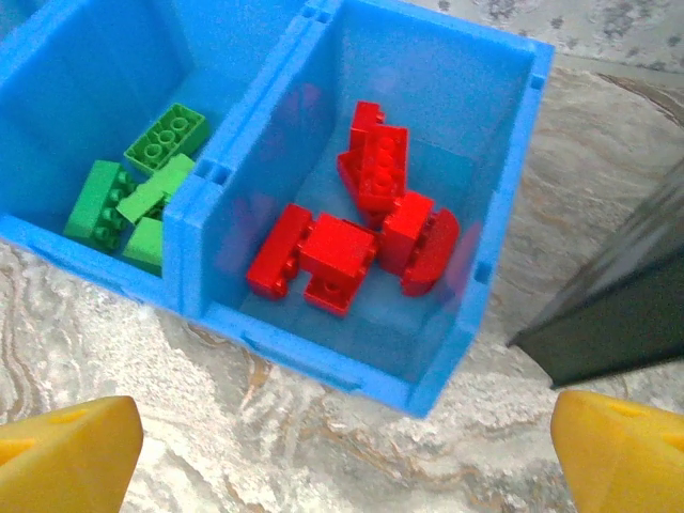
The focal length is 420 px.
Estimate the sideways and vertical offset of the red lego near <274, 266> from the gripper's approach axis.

4.7 cm to the left, 5.4 cm down

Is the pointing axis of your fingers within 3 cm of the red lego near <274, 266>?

no

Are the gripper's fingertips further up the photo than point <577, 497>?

yes

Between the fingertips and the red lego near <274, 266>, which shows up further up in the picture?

the red lego near <274, 266>

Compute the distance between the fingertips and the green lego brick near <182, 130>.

about 31.2 cm

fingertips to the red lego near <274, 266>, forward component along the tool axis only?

about 18.2 cm

